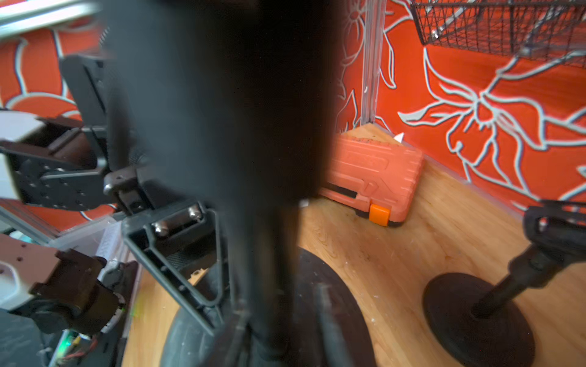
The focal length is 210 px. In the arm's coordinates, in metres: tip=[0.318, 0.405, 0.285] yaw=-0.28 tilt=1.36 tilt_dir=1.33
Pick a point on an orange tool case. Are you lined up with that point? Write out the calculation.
Orange tool case: at (375, 170)
Spot straight below the gripper: below the picture
Error right in the picture ~ 0.155 m
Error up in the picture ~ 0.318 m
Picture right, in the arm's axes = (cos(yaw), sin(yaw)) = (cos(-0.28), sin(-0.28)) = (0.961, -0.276)
Picture up, in the arm's axes = (-sin(yaw), cos(yaw)) = (0.276, 0.961)
Move = error right * picture right + error up * picture up = 0.155 * (0.961, -0.276) + 0.318 * (0.276, 0.961) = (0.237, 0.263) m
New position = tip + move = (0.318, 0.405) + (0.237, 0.263) = (0.555, 0.668) m
Distance to move = sqrt(0.237**2 + 0.263**2) = 0.354 m
Lined up (within 0.02 m)? 0.354 >= 0.02, so no
